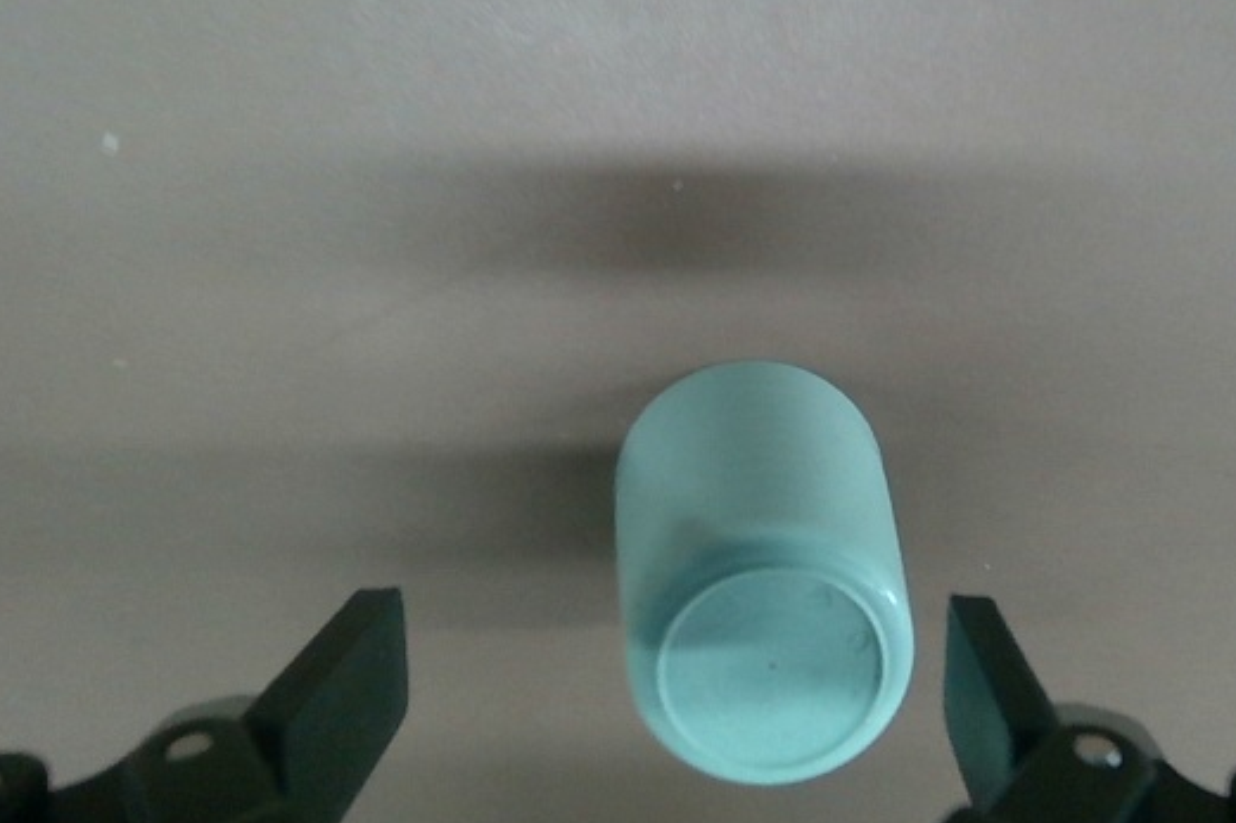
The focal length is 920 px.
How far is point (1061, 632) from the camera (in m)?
0.268
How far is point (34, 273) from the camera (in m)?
0.233
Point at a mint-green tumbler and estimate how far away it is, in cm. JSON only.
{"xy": [769, 634], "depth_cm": 16.8}
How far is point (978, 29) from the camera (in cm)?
23.4
